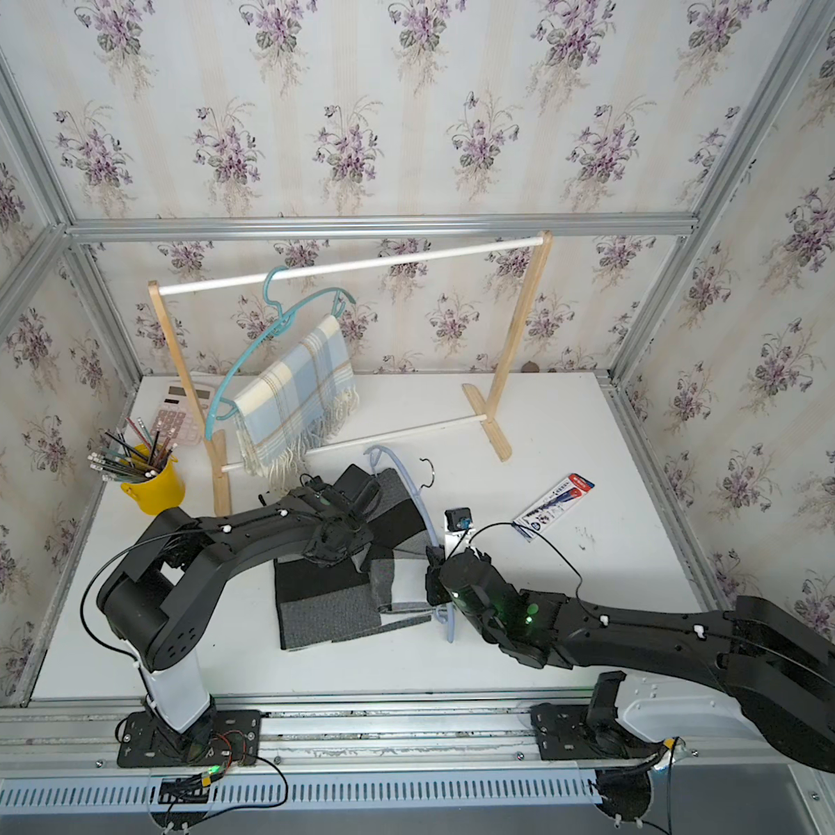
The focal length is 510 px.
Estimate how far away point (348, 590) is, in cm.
88.9
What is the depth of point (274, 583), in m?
0.891
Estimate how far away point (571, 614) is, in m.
0.588
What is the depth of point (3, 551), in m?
0.826
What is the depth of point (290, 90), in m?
0.823
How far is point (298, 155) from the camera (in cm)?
90.0
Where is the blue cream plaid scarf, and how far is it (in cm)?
(302, 406), 91.5 cm
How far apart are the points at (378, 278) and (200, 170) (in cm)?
39.9
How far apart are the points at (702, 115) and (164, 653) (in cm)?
110.6
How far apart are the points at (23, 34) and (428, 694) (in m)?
1.175
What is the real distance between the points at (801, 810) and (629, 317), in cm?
89.9
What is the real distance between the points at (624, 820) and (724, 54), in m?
1.124
